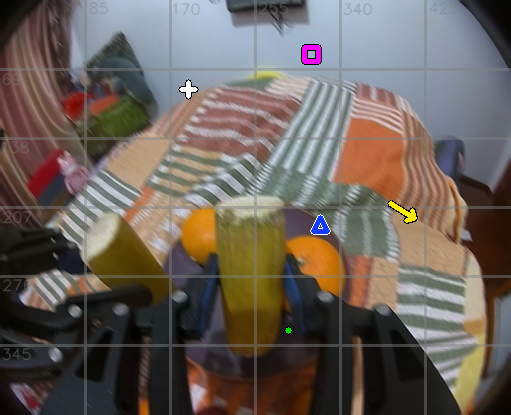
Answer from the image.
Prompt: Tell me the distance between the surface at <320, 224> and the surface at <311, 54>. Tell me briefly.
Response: It comes to 106.2 centimetres.

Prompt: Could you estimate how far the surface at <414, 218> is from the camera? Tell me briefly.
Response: The camera is 22.6 centimetres from the surface at <414, 218>.

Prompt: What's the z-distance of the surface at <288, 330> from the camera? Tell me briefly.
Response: Roughly 14.6 centimetres.

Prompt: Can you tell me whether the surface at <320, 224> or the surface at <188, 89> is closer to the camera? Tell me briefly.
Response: The surface at <320, 224> is closer.

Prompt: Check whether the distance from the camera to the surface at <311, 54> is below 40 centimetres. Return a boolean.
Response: False

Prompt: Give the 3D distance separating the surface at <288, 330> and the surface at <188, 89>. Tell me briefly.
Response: They're about 142.5 centimetres apart.

